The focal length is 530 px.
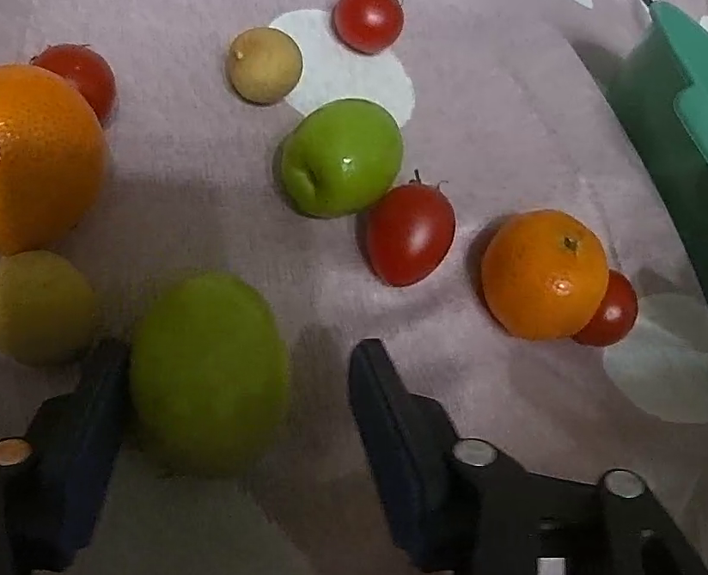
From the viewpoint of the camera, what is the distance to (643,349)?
19.2 cm

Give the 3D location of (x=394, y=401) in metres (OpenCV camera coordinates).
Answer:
(0.008, 0.021, 0.098)

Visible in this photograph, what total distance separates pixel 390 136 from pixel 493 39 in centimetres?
13.0

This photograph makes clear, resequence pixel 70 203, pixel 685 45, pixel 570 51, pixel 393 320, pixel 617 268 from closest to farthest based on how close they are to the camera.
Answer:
pixel 70 203, pixel 393 320, pixel 617 268, pixel 570 51, pixel 685 45

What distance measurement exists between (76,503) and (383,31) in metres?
0.20

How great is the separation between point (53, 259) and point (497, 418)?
13.6cm

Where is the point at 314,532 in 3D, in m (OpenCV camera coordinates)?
(-0.007, 0.062, 0.124)

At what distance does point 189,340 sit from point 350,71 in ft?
0.49

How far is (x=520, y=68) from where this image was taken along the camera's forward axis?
0.768 ft

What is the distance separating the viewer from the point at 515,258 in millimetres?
161

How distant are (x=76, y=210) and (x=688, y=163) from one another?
0.767 ft

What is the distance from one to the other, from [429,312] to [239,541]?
0.09 meters

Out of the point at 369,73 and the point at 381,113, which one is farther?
the point at 369,73

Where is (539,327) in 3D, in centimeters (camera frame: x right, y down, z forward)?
(6.0, 1.4, 16.3)

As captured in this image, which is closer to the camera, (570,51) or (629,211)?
(629,211)

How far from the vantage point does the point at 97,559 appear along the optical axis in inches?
3.58

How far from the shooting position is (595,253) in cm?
16.1

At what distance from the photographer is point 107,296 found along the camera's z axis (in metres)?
0.13

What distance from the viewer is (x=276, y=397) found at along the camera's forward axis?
0.11 m

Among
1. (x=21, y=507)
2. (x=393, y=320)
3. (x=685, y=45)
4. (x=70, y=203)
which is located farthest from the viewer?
(x=685, y=45)

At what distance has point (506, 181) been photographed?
20.5 centimetres

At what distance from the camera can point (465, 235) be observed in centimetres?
18.7

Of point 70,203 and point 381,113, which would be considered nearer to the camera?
point 70,203
